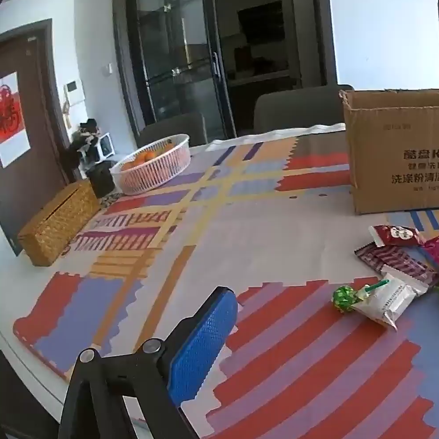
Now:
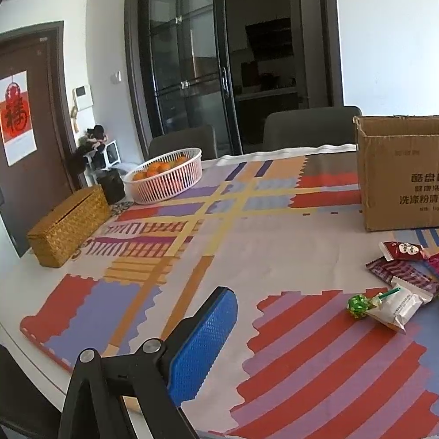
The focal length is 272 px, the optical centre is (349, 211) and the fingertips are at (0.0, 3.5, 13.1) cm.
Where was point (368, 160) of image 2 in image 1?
[355, 135]
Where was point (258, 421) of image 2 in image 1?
[235, 428]
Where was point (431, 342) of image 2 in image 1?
[425, 340]
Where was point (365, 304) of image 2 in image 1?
[350, 297]
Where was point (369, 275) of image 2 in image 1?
[358, 263]
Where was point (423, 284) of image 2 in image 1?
[417, 273]
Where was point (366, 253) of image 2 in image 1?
[355, 238]
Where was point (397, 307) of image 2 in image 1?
[387, 301]
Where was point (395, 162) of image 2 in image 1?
[384, 138]
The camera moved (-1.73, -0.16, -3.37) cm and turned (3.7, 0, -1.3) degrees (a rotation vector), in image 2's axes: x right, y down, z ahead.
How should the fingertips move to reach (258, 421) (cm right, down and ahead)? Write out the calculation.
In image 1: (235, 428)
Lens distortion: too large to triangulate
Depth by eye ≈ 17.5 cm
Right of the camera ≈ -7.9 cm
Down from the camera ≈ 18.3 cm
From the fingertips = (right, down, depth) − fingertips = (-7.9, 18.3, 17.5) − (0.0, 3.5, 13.1) = (-7.9, 14.8, 4.4) cm
Is that point where the fingertips would close? no
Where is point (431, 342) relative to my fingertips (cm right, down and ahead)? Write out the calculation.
In image 1: (425, 340)
Lens distortion: too large to triangulate
Depth by eye ≈ 24.4 cm
Right of the camera ≈ 8.3 cm
Down from the camera ≈ 13.3 cm
From the fingertips = (right, down, depth) − fingertips = (8.3, 13.3, 24.4) − (0.0, 3.5, 13.1) = (8.3, 9.8, 11.3) cm
Is that point where the fingertips would close? no
